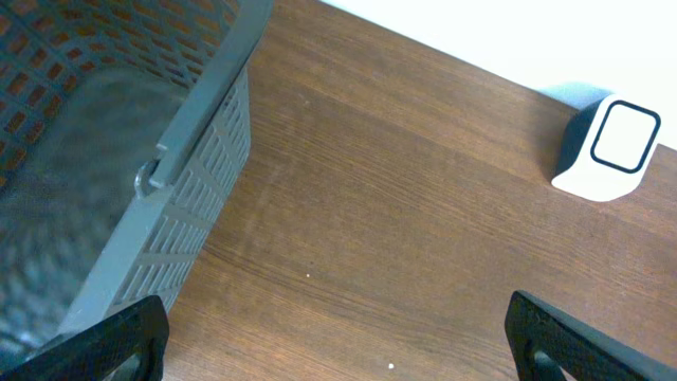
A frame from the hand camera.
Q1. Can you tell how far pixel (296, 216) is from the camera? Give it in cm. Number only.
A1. 46.1

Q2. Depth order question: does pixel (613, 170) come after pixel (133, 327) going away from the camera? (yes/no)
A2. yes

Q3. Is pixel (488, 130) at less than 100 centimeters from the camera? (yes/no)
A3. yes

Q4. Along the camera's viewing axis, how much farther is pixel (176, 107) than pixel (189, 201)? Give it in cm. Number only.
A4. 18.0

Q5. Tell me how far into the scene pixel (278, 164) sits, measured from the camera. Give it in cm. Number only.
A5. 47.5

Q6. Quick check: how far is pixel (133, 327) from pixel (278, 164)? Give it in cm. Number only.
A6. 40.1

